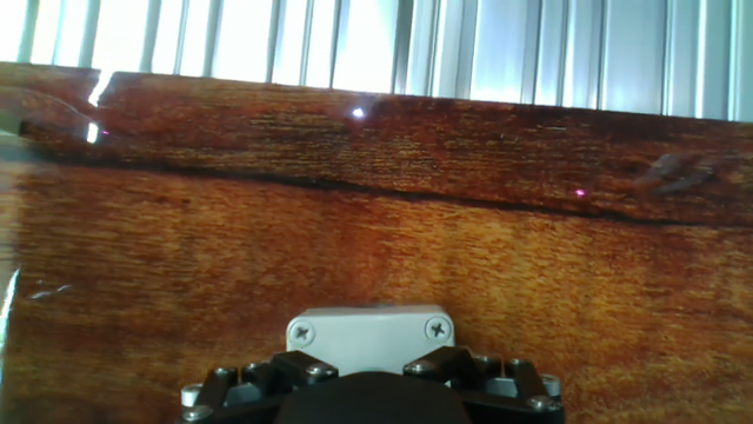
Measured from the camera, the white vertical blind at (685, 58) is 13 in away.
